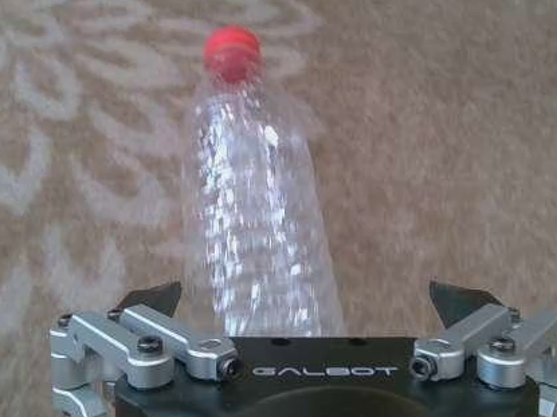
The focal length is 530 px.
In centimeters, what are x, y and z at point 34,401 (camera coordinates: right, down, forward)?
(-10.0, 7.9, 22.0)

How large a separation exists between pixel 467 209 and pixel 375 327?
94 millimetres

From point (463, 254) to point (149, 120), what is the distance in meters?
0.191

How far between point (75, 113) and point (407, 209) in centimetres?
19.6

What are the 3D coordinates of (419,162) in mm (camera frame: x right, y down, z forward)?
(85, -28, 315)

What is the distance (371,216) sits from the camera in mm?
291

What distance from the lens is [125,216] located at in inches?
10.57

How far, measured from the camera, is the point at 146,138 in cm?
29.5

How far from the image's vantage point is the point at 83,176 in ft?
0.906

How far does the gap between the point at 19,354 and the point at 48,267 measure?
1.61 inches

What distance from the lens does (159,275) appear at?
25.6 centimetres

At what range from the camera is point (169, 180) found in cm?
28.3

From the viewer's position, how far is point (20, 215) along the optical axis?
26.0 centimetres

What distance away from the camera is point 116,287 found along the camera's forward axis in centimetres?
25.0

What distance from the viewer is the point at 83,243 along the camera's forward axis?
0.258 m

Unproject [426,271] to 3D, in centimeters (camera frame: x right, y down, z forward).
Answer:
(7.7, 3.3, 27.8)

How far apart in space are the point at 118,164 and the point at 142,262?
6.0 centimetres
